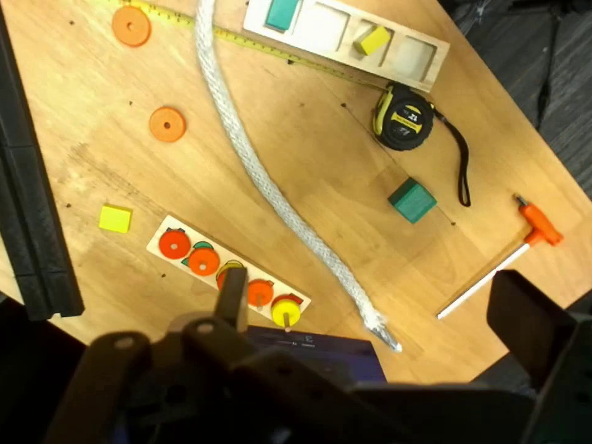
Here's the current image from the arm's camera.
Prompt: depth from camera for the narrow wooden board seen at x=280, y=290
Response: 582 millimeters.

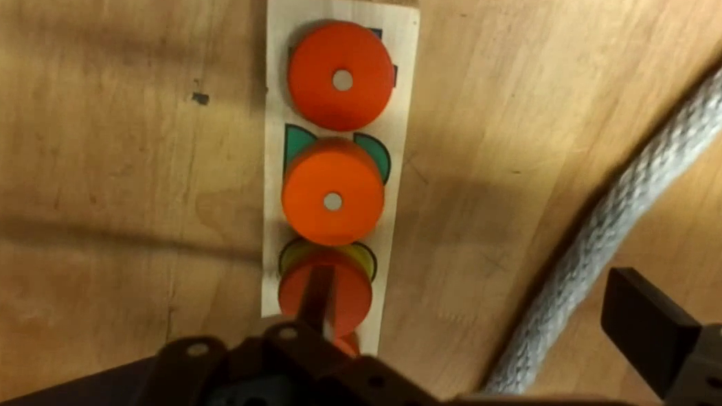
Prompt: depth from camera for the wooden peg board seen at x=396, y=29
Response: 177 millimeters.

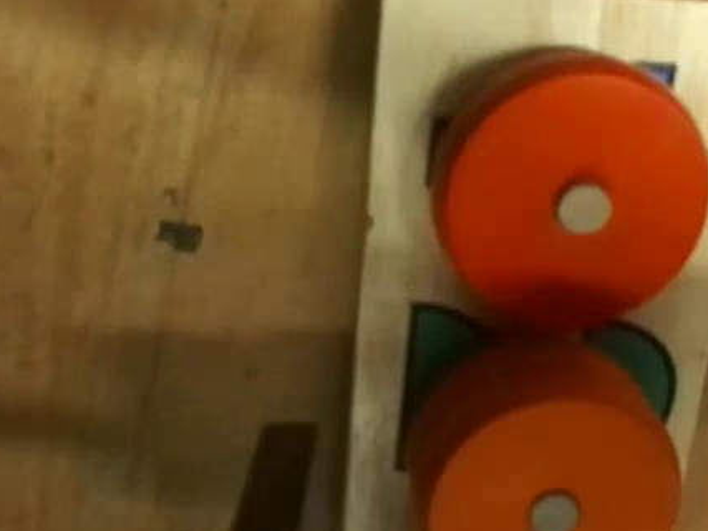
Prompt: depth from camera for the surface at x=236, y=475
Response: 195 millimeters.

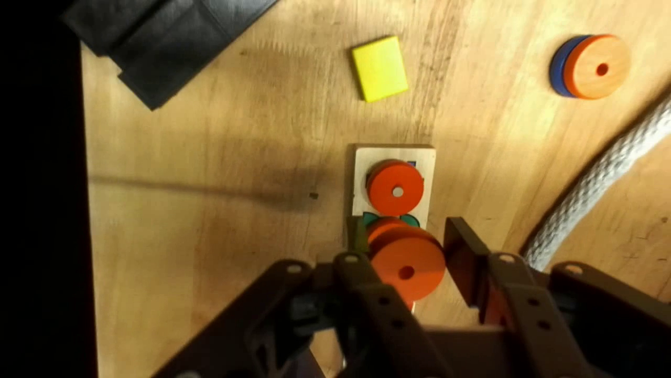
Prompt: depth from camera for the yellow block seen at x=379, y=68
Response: 229 millimeters.

